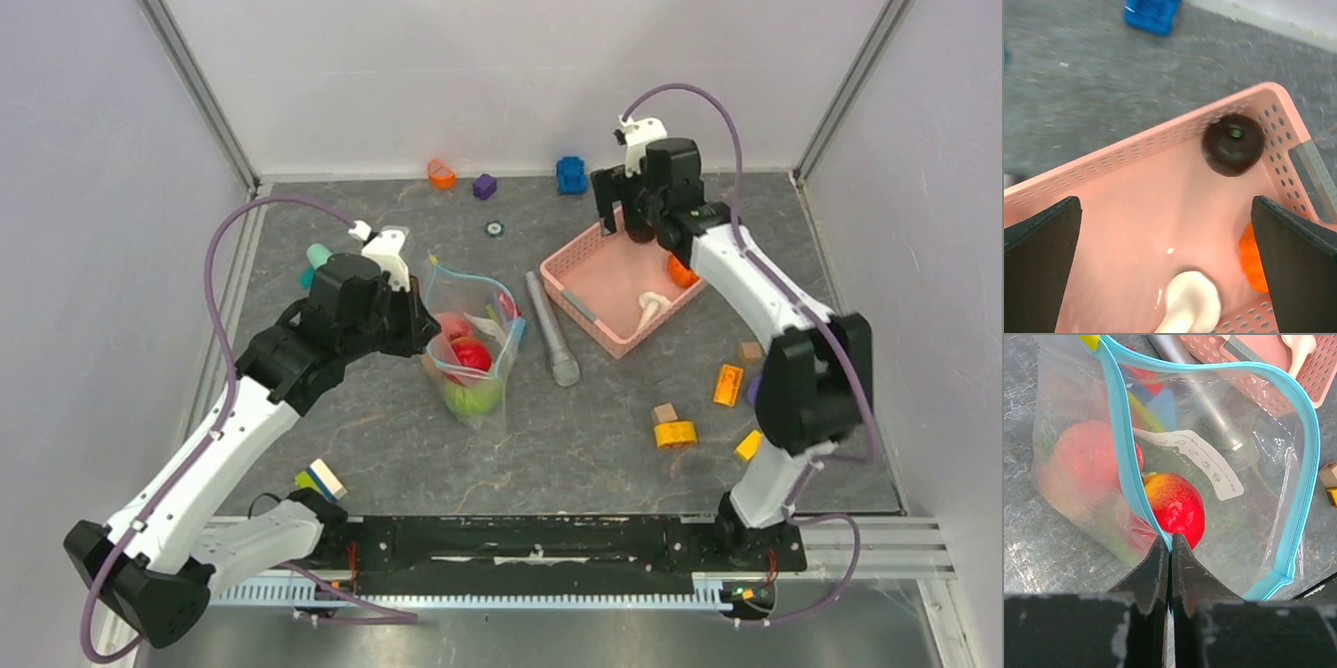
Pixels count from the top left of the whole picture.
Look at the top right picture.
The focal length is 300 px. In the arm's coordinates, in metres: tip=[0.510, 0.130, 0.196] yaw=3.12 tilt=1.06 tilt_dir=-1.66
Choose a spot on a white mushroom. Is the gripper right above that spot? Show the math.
White mushroom: pixel (1189, 305)
Going straight down, the gripper lands at: (1149, 210)
Error right in the image ≈ 0.038 m
Error up in the image ≈ -0.092 m
Image right, in the arm's axes = (cos(yaw), sin(yaw)) = (cos(3.12), sin(3.12)) = (-1.000, 0.022)
Image up, in the arm's axes = (-sin(yaw), cos(yaw)) = (-0.022, -1.000)
Move = error right · image right + error up · image up = 0.038 · (-1.000, 0.022) + (-0.092) · (-0.022, -1.000) = (-0.036, 0.093) m
Goal = tip + move = (0.510, 0.130) + (-0.036, 0.093) = (0.474, 0.223) m
Distance to move = √((-0.036)² + 0.093²) = 0.100 m
Lined up (within 0.02 m)? 0.100 ≥ 0.02, so no
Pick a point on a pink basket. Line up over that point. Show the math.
Pink basket: pixel (1133, 208)
Going straight down, the gripper lands at: (1149, 210)
Error right in the image ≈ -0.018 m
Error up in the image ≈ 0.002 m
Image right, in the arm's axes = (cos(yaw), sin(yaw)) = (cos(3.12), sin(3.12)) = (-1.000, 0.022)
Image up, in the arm's axes = (-sin(yaw), cos(yaw)) = (-0.022, -1.000)
Move = error right · image right + error up · image up = -0.018 · (-1.000, 0.022) + 0.002 · (-0.022, -1.000) = (0.018, -0.002) m
Goal = tip + move = (0.510, 0.130) + (0.018, -0.002) = (0.528, 0.128) m
Distance to move = √(0.018² + (-0.002)²) = 0.018 m
Already lined up (within 0.02 m)? 0.018 < 0.02, so yes
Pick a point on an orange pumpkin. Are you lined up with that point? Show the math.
Orange pumpkin: pixel (1251, 258)
Going straight down, the gripper lands at: (1149, 210)
Error right in the image ≈ 0.097 m
Error up in the image ≈ -0.047 m
Image right, in the arm's axes = (cos(yaw), sin(yaw)) = (cos(3.12), sin(3.12)) = (-1.000, 0.022)
Image up, in the arm's axes = (-sin(yaw), cos(yaw)) = (-0.022, -1.000)
Move = error right · image right + error up · image up = 0.097 · (-1.000, 0.022) + (-0.047) · (-0.022, -1.000) = (-0.096, 0.049) m
Goal = tip + move = (0.510, 0.130) + (-0.096, 0.049) = (0.414, 0.179) m
Distance to move = √((-0.096)² + 0.049²) = 0.108 m
Lined up (within 0.02 m)? 0.108 ≥ 0.02, so no
